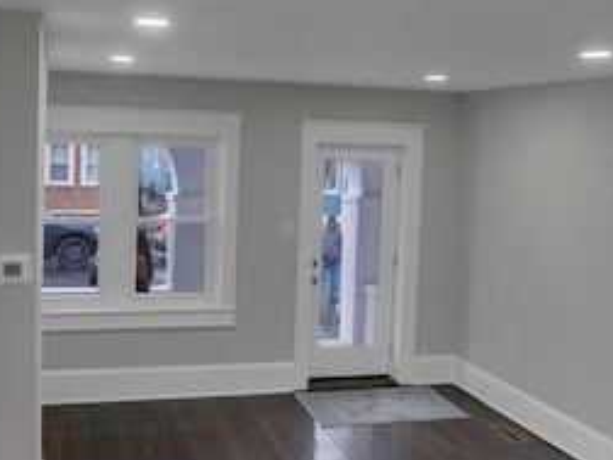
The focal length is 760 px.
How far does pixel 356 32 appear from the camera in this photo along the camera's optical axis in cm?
298

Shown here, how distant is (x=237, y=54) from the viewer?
384cm

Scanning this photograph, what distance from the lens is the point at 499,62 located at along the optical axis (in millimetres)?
3874

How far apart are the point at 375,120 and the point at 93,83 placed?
2.11 metres

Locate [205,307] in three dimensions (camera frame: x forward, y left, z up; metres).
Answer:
(5.56, 0.75, -0.56)

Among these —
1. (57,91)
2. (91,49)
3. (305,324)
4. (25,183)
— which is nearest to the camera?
(25,183)

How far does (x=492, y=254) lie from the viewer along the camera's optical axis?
5.75 metres

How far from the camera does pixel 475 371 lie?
599 cm

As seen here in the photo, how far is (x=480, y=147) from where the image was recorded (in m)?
5.84

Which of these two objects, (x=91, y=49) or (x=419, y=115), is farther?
(x=419, y=115)

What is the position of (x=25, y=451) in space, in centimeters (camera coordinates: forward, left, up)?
(271, 102, -79)

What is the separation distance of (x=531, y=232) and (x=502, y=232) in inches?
13.5

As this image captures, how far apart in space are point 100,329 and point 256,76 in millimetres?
2068

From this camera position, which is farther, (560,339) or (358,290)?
(358,290)

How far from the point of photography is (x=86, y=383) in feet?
17.4

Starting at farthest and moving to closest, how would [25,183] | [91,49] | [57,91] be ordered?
[57,91] > [91,49] > [25,183]

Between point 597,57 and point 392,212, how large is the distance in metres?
2.67

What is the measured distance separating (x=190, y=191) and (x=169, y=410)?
1.56 metres

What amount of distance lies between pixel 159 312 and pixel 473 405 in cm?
238

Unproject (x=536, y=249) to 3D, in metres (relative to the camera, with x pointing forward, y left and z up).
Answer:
(5.26, -1.51, -0.11)

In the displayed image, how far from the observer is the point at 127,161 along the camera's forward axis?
5.26 metres

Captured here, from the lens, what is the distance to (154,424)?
502 centimetres

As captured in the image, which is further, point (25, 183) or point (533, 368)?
point (533, 368)
